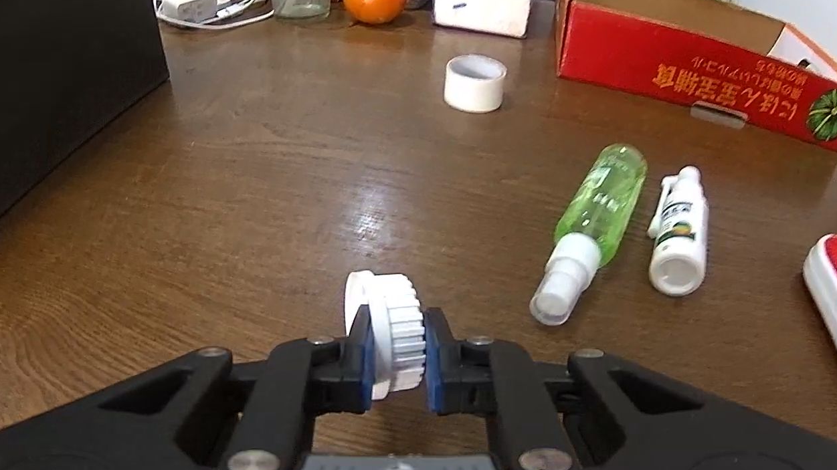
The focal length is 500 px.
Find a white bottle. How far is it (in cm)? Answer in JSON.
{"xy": [680, 221], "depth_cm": 22.5}
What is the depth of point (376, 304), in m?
0.134
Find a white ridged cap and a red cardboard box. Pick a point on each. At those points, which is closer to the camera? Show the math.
White ridged cap: pixel (391, 297), depth ~ 13.7 cm
Red cardboard box: pixel (625, 34), depth ~ 37.1 cm
Depths: 13.7 < 37.1
Closer: white ridged cap
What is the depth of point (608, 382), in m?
0.081
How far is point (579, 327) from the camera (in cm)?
20.8
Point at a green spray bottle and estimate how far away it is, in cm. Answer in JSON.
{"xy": [588, 236], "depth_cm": 21.7}
